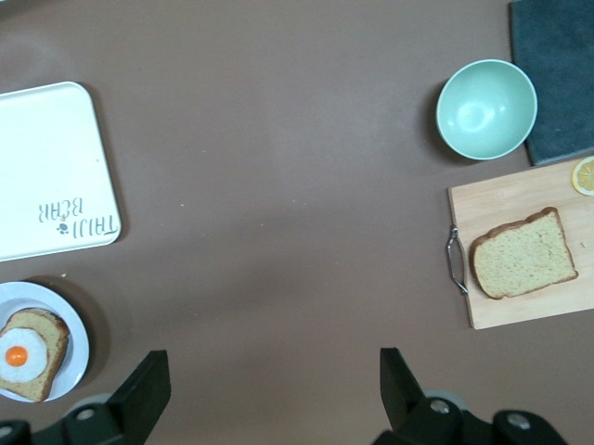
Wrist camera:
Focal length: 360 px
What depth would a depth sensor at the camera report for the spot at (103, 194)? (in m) roughly 0.589 m
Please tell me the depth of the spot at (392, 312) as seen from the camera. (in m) roughly 0.592 m
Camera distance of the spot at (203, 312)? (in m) roughly 0.613 m
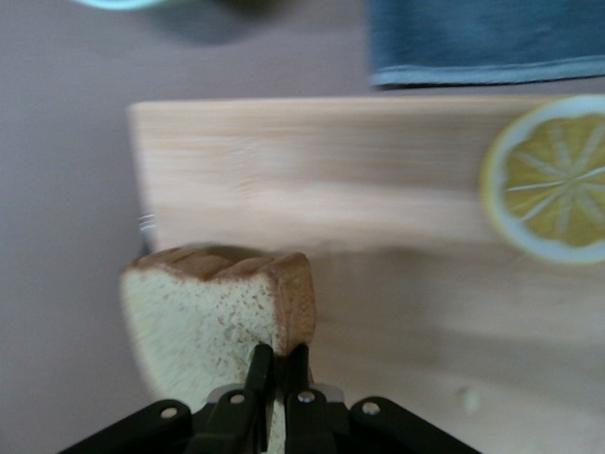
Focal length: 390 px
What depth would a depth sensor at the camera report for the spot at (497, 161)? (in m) roughly 0.141 m
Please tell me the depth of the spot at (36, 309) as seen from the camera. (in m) roughly 0.337 m
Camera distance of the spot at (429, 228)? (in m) roughly 0.161 m
